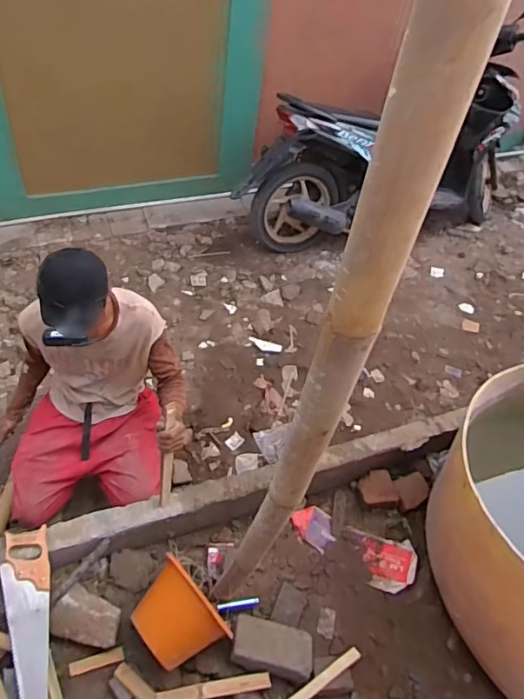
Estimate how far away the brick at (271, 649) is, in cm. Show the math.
Edge pixels: (232, 639), (312, 662)
True size ≈ 21.2 cm
Size in the image = √((312 − 232)² + (662 − 639)²) = 83 px
Focal length ≈ 510 px
Depth = focal length × true size / size in the image = 510 × 21.2 / 83 = 130.3 cm
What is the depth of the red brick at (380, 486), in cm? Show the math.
Edge pixels: (356, 488), (397, 488)
True size ≈ 13.2 cm
Size in the image = 397 − 356 = 41 px
Depth = focal length × true size / size in the image = 510 × 13.2 / 41 = 164.2 cm
